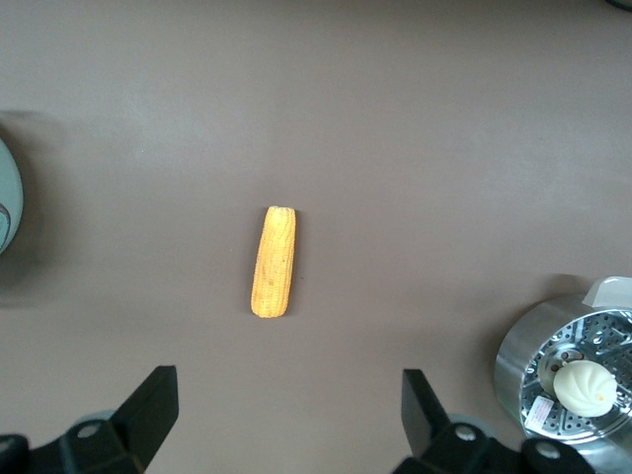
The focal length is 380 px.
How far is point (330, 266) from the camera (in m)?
0.557
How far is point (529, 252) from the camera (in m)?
0.553
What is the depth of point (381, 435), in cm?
58.6
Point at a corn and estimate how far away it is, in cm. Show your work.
Position in the image: (275, 257)
Edges: (267, 317), (281, 207)
Size in pixels = √((281 − 267)² + (317 − 207)²) = 111 px
Physical size ≈ 15.0 cm
Depth = focal length × physical size / size in pixels = 380 × 15.0 / 111 = 51.4 cm
